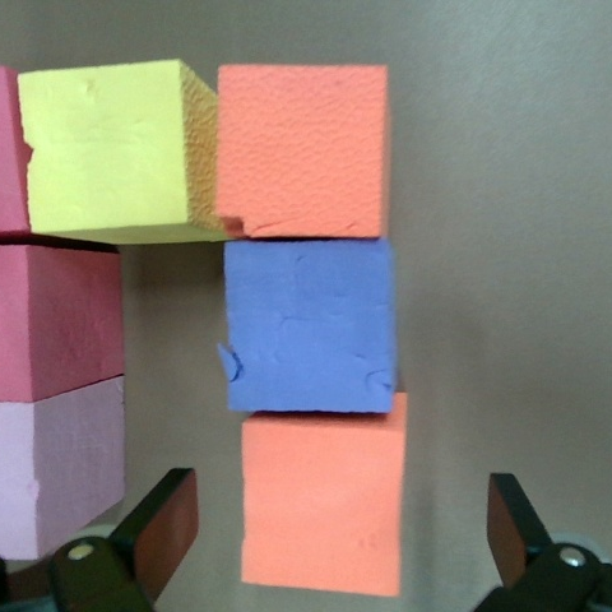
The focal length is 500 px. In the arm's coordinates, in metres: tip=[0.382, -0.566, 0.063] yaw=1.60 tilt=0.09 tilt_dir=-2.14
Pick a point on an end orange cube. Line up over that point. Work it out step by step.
End orange cube: at (324, 510)
Going straight down, the gripper lands at: (348, 485)
Gap right in the image ≈ -0.009 m
Gap up in the image ≈ -0.009 m
Image right, in the arm's axes = (cos(yaw), sin(yaw)) = (cos(1.60), sin(1.60)) = (-0.029, 1.000)
Image up, in the arm's axes = (-sin(yaw), cos(yaw)) = (-1.000, -0.029)
Move = gap right · image right + gap up · image up = -0.009 · (-0.029, 1.000) + (-0.009) · (-1.000, -0.029) = (0.009, -0.009) m
Goal = tip + move = (0.382, -0.566) + (0.009, -0.009) = (0.391, -0.575) m
Length of the move = √(0.009² + (-0.009)²) = 0.013 m
Already lined up (within 0.02 m)? 0.013 < 0.02, so yes
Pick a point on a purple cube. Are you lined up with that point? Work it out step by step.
Purple cube: at (307, 325)
Going straight down, the gripper lands at: (348, 485)
Gap right in the image ≈ -0.012 m
Gap up in the image ≈ 0.057 m
Image right, in the arm's axes = (cos(yaw), sin(yaw)) = (cos(1.60), sin(1.60)) = (-0.029, 1.000)
Image up, in the arm's axes = (-sin(yaw), cos(yaw)) = (-1.000, -0.029)
Move = gap right · image right + gap up · image up = -0.012 · (-0.029, 1.000) + 0.057 · (-1.000, -0.029) = (-0.057, -0.014) m
Goal = tip + move = (0.382, -0.566) + (-0.057, -0.014) = (0.325, -0.580) m
Length of the move = √((-0.057)² + (-0.014)²) = 0.059 m
Lined up (within 0.02 m)? 0.059 ≥ 0.02, so no
